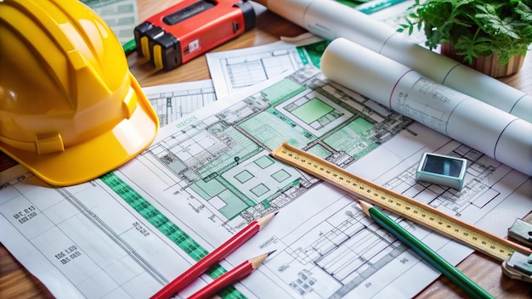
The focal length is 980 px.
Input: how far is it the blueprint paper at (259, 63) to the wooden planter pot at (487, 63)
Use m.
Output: 0.30 m.
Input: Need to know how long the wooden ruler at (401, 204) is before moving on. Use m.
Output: 0.31 m.
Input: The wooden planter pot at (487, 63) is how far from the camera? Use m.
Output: 1.23 m.
